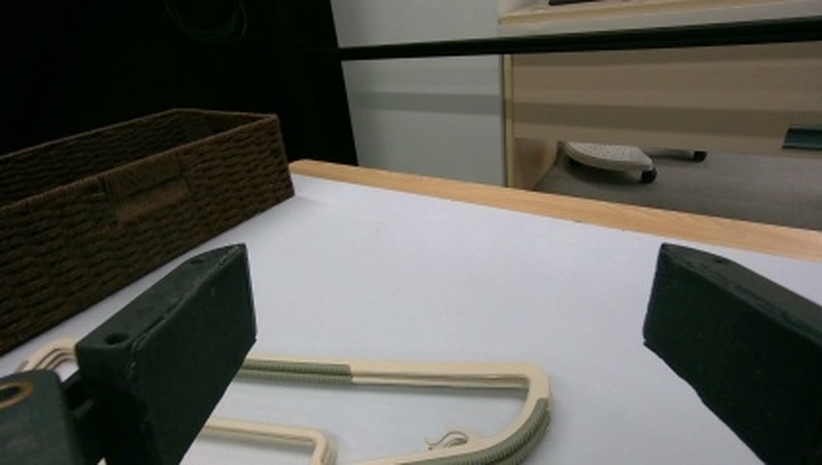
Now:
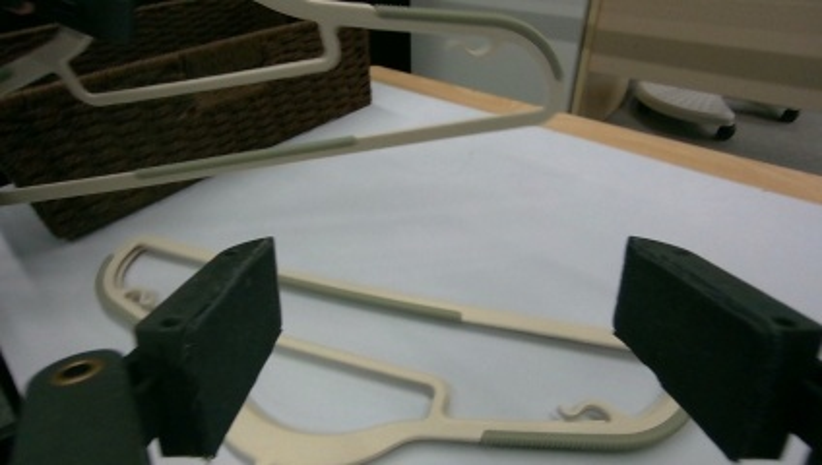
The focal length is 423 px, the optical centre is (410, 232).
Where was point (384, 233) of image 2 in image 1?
[293, 312]
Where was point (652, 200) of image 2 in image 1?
[529, 250]
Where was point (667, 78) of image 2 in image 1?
[583, 137]
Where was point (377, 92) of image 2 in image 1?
[298, 184]
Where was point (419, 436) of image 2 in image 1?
out of view
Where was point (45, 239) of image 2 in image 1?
out of view
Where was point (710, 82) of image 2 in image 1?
[618, 136]
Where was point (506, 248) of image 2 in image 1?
[400, 311]
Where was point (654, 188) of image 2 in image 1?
[532, 240]
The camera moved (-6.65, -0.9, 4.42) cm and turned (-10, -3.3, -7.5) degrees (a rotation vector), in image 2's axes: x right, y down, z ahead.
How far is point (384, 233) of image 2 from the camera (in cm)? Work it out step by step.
Same point in image 1: (293, 312)
Lens distortion: small
Corrected for the turn = (293, 312) rotated by (10, 3.3, 7.5) degrees = (316, 223)
Disparity in x = 316 − 384 = -68 px
Pixels from centre = 316 − 410 = -94 px
Depth = (focal length × move right − pixels from centre × move ahead) / disparity = (423 × (-6.65) − (-94) × 4.42) / (-68) = (-2812.95 − (-415.48)) / (-68) = -2397.47 / (-68) = 35.3 cm
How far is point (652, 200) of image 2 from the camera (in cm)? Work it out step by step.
Same point in image 1: (529, 250)
Lens distortion: small
Corrected for the turn = (529, 250) rotated by (10, 3.3, 7.5) degrees = (558, 193)
Disparity in x = 558 − 652 = -94 px
Pixels from centre = 558 − 410 = 148 px
Depth = (focal length × move right − pixels from centre × move ahead) / disparity = (423 × (-6.65) − 148 × 4.42) / (-94) = (-2812.95 − 654.16) / (-94) = -3467.11 / (-94) = 36.9 cm
